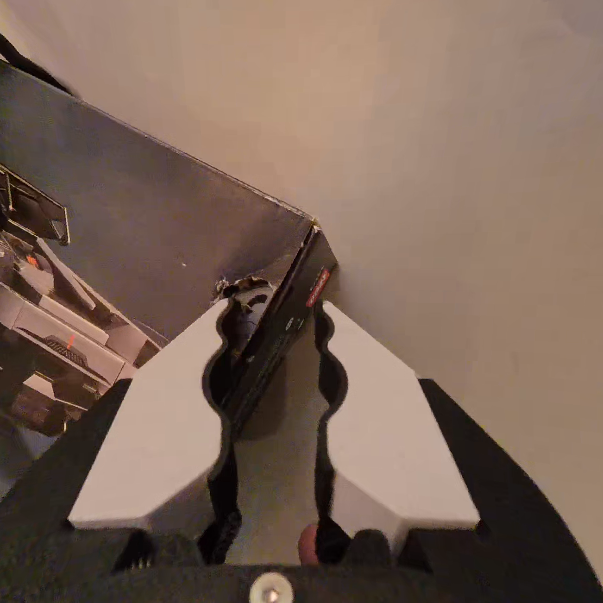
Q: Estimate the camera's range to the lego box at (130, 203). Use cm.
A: 15.1cm.
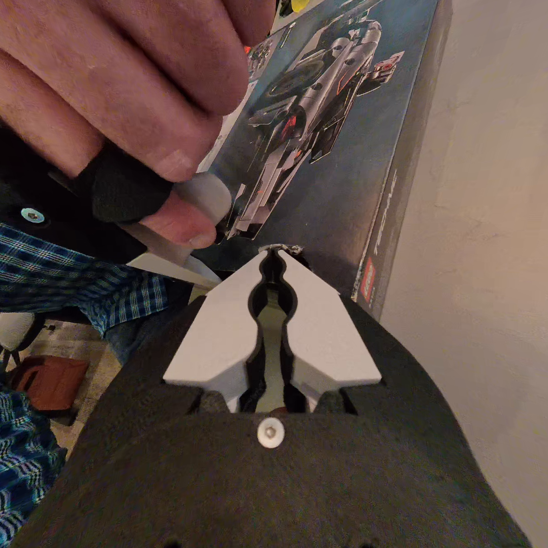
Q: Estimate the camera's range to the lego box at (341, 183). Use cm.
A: 14.6cm.
